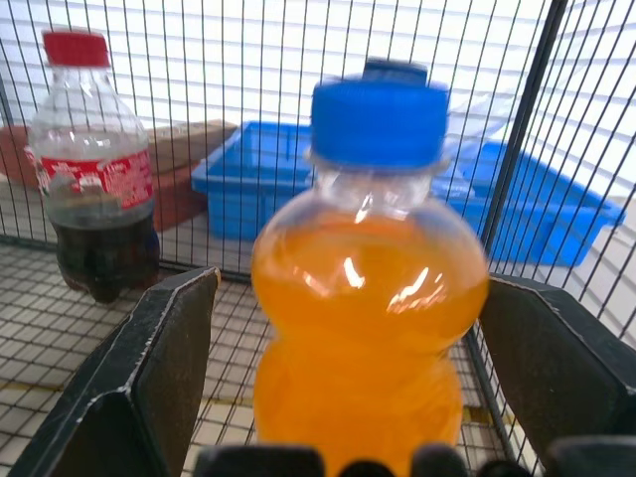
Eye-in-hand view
**What's the distance to the spot at (82, 221) from the camera position? Reply in plain English.**
Somewhere near 9.1 in.

**So how far is the spot at (73, 96) from the spot at (477, 277)? Reply in plain English.**
Roughly 9.2 in in a straight line.

**Which object, the spot at (608, 340) or the spot at (60, 307), has more distance to the camera? Reply in plain English.**
That would be the spot at (60, 307).

